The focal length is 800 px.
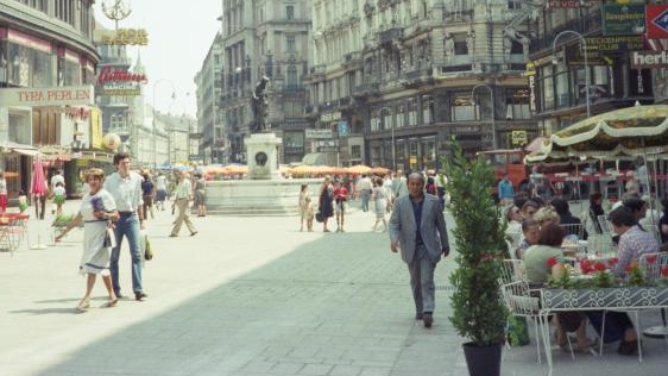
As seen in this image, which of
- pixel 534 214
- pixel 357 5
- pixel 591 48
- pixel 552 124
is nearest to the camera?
pixel 534 214

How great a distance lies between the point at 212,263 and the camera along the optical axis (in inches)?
639

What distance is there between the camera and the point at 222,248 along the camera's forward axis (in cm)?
1971

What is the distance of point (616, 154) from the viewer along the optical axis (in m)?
13.5

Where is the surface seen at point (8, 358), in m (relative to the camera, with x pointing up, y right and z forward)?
(-1.61, -3.07, 7.58)

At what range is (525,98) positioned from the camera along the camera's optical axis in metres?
62.9

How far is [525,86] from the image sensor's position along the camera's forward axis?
205 ft

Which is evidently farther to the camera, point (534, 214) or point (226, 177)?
point (226, 177)

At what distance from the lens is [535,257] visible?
772cm

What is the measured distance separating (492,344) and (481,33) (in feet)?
191

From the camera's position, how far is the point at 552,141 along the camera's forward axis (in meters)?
12.1

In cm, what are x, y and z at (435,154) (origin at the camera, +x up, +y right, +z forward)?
(272, 815, 6416)

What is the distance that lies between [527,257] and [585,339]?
37.1 inches

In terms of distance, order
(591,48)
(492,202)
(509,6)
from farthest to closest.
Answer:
(509,6), (591,48), (492,202)

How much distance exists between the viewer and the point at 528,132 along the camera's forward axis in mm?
61693

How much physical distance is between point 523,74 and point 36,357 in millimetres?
56081

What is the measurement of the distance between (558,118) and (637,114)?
128 ft

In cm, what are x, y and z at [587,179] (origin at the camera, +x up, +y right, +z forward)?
(36, 1031, 3249)

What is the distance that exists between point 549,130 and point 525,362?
151 feet

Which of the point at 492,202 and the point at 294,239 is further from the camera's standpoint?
the point at 294,239

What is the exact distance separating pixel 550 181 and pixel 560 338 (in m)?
32.1

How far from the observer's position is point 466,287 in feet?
21.0

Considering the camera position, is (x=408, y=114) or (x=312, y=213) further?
(x=408, y=114)
